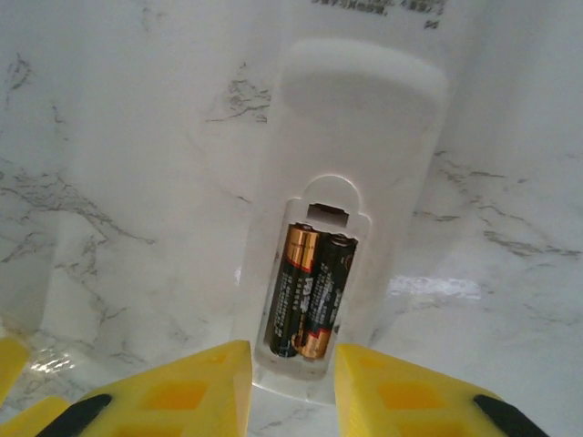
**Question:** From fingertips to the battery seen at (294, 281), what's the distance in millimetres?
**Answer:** 26 mm

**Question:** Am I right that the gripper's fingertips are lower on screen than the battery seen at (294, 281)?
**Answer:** yes

